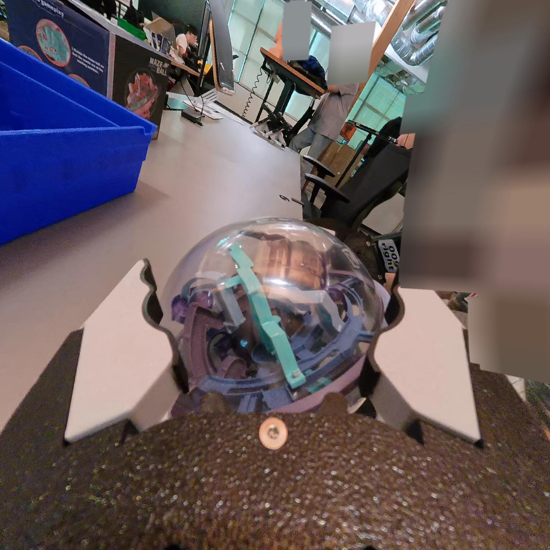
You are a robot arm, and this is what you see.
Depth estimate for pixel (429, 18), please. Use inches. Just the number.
109.0
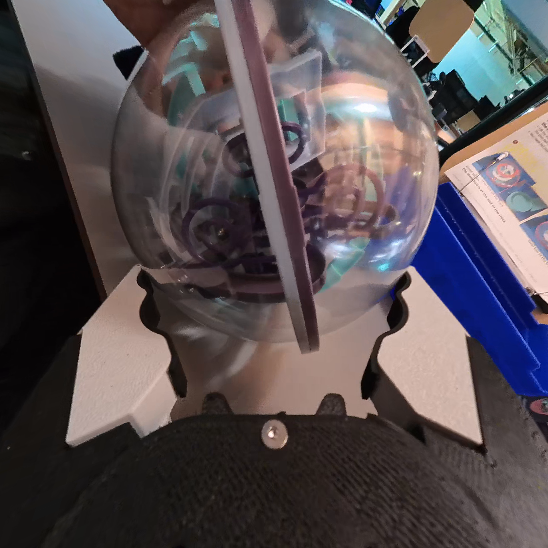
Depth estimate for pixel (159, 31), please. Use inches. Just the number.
5.1
